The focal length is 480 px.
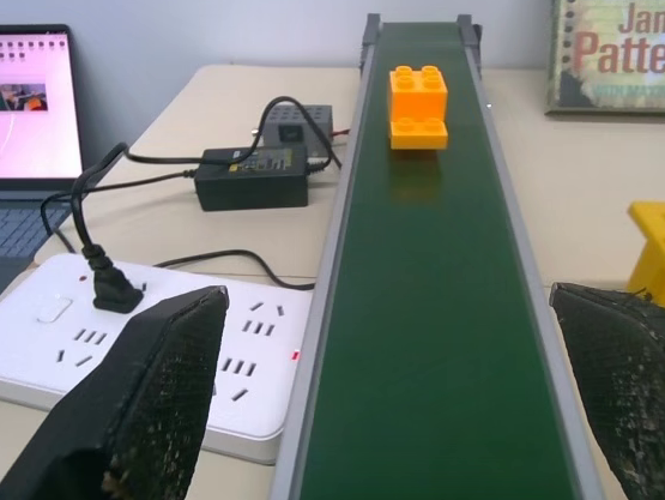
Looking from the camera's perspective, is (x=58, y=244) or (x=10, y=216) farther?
(x=10, y=216)

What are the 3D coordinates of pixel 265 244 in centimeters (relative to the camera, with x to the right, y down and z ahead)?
(-4.9, -0.4, 35.4)

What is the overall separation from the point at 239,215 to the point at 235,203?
0.033 feet

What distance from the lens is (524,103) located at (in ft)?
1.72

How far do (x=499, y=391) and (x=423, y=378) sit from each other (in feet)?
0.09

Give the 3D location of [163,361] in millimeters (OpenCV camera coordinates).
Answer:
(-25, 16, 70)

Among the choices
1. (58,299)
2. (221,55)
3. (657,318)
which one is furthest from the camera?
(221,55)

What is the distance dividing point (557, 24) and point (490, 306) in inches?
16.04

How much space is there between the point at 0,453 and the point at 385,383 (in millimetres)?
201

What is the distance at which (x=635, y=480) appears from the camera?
0.233ft

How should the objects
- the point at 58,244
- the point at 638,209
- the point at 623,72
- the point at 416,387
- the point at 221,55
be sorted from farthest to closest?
the point at 221,55 > the point at 623,72 > the point at 58,244 > the point at 638,209 > the point at 416,387

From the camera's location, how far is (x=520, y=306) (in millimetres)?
195

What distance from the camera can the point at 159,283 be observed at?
0.939ft

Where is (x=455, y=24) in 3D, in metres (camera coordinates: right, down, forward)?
(0.137, -0.251, 0.523)

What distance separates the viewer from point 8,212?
0.69m

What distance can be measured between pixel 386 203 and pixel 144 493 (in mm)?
211

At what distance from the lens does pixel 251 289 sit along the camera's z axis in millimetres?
274

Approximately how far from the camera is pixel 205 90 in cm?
58.8

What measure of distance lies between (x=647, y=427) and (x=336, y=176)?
368 millimetres

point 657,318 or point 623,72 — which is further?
point 623,72

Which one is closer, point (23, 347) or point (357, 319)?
point (357, 319)

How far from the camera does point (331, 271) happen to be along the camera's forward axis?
0.709 feet

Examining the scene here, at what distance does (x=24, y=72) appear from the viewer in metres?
0.68
